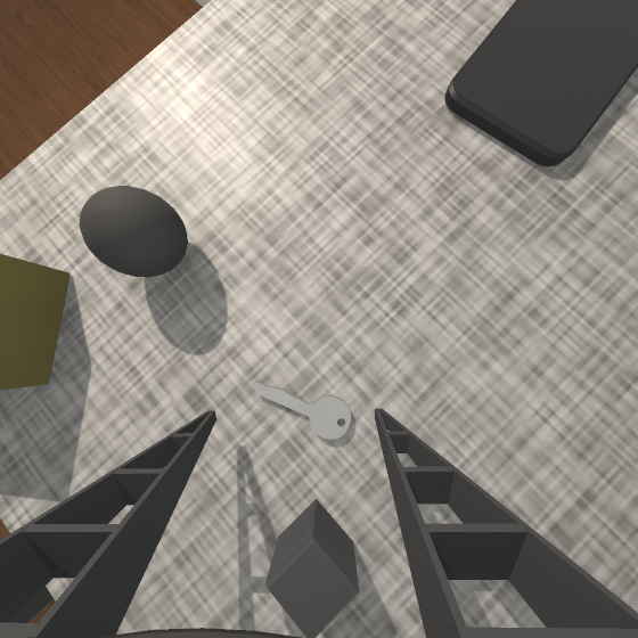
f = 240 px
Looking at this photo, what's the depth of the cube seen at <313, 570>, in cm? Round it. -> Roughly 9 centimeters from the viewpoint.
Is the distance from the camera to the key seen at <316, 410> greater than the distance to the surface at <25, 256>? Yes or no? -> No
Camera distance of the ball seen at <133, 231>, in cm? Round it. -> Maybe 10 centimeters.
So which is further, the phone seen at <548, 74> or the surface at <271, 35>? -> Farther: the surface at <271, 35>
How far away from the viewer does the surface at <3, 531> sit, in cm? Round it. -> Maybe 79 centimeters.
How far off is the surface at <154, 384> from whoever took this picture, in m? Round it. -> Approximately 0.12 meters.
